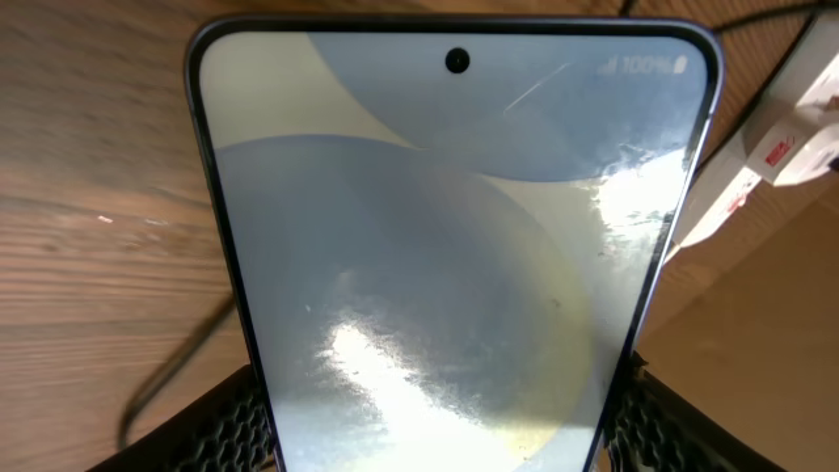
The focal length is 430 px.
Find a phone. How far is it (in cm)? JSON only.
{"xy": [450, 155], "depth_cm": 6.7}
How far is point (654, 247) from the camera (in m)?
0.08
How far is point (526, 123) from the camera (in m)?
0.07
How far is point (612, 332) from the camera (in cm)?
8.3
